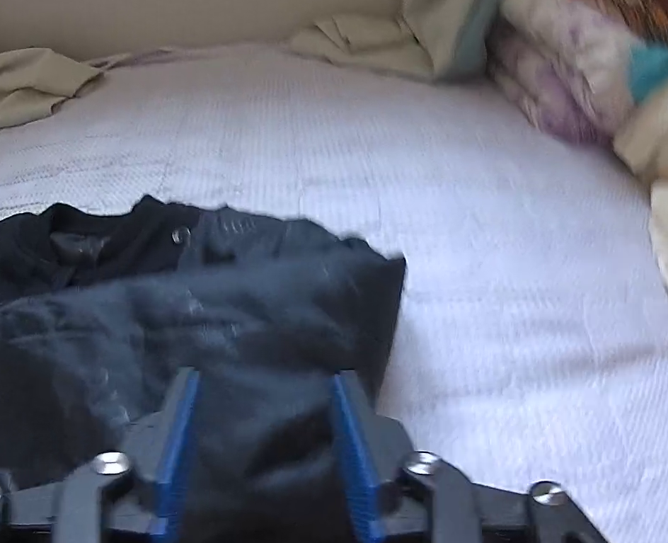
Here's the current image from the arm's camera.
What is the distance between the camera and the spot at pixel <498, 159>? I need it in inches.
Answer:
Approximately 18.1 inches.
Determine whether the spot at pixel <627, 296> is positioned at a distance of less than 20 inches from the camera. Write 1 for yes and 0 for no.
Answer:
1
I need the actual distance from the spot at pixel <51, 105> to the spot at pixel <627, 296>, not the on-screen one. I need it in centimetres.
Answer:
Approximately 80.4 centimetres.
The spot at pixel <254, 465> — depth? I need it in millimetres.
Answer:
Approximately 152 millimetres.
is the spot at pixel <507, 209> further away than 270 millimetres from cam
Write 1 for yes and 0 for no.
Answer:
1
